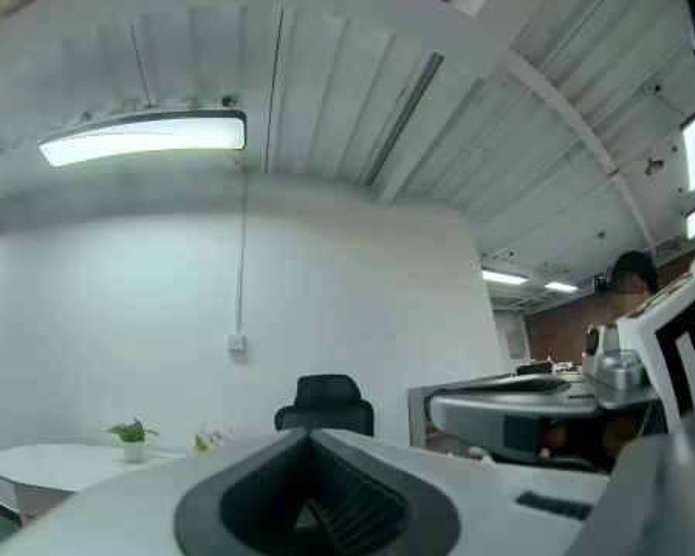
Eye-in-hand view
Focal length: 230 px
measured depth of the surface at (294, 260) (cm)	136.1
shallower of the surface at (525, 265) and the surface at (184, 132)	surface at (184, 132)
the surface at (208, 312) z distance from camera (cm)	106.0
